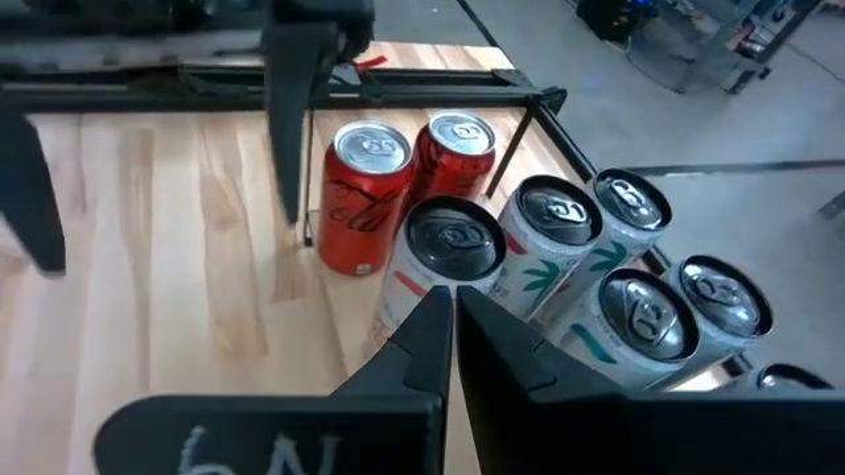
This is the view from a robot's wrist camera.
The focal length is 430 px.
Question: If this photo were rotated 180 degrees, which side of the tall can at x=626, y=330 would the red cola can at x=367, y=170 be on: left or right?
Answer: Right.

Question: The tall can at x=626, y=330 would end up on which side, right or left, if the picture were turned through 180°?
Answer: Left.

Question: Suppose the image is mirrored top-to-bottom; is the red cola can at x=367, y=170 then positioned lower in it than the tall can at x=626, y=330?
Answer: Yes.

